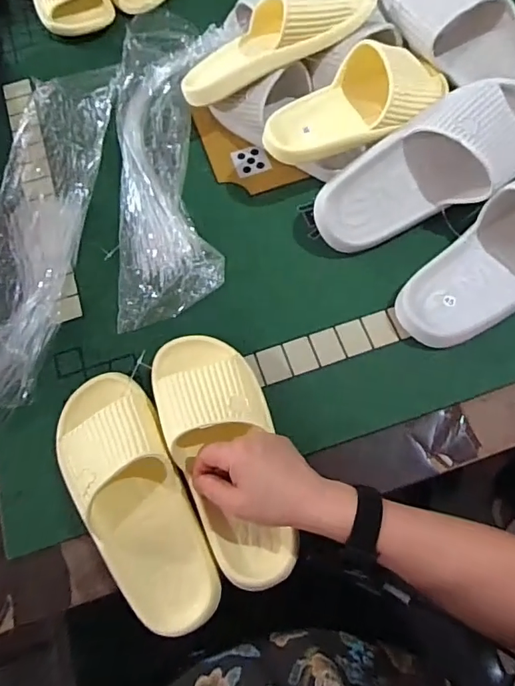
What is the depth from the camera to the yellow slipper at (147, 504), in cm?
46.6
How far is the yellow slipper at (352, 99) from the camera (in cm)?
56.5
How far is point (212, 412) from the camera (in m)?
0.441
